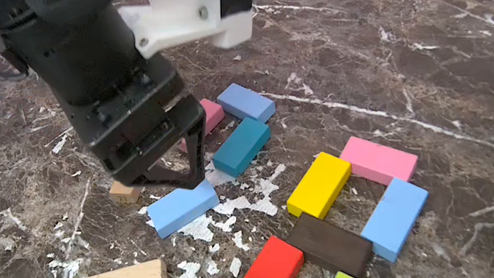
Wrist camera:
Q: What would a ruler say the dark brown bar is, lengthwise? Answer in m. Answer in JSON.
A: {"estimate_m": 0.061}
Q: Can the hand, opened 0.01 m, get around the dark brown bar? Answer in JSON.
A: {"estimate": false}
